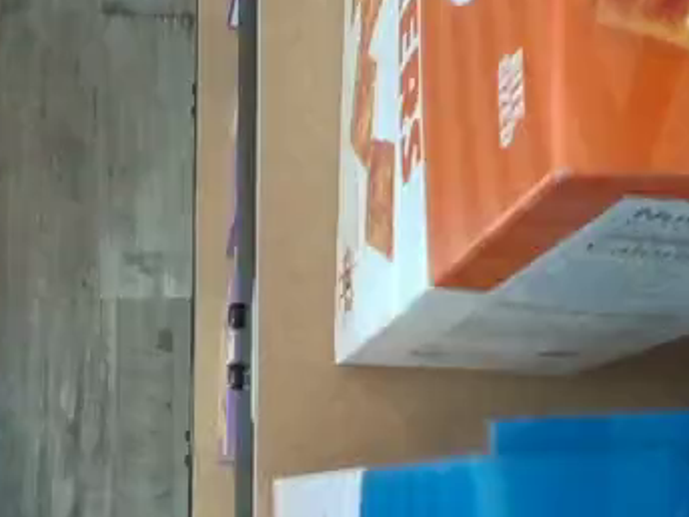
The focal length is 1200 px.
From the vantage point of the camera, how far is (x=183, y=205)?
1099 mm

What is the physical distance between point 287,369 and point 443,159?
150 millimetres

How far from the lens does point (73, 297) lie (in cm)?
106.7

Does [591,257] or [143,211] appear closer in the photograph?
[591,257]

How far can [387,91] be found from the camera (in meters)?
0.276

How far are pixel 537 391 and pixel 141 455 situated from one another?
2.418 feet

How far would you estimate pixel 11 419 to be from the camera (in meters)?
1.039

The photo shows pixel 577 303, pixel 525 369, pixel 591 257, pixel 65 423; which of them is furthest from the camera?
pixel 65 423

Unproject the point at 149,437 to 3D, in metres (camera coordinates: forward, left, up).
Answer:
(1.053, 0.168, -0.155)

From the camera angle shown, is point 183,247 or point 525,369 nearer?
point 525,369

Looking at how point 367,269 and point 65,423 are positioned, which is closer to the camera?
point 367,269

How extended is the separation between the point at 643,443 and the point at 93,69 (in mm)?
1020

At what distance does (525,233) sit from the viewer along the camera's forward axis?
184 millimetres

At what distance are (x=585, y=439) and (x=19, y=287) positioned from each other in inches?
38.12

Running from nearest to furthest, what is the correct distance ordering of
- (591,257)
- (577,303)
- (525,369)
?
1. (591,257)
2. (577,303)
3. (525,369)

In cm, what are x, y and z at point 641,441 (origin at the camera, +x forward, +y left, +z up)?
(14.6, -3.6, -2.2)

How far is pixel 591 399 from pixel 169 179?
78.3 cm

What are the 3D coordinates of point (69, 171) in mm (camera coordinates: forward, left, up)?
(1089, 244, 77)

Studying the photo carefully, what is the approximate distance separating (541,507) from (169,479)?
36.93 inches

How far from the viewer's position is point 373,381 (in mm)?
357

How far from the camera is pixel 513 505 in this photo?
0.140 meters

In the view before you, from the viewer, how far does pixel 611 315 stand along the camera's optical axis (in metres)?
0.248

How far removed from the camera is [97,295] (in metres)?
1.071
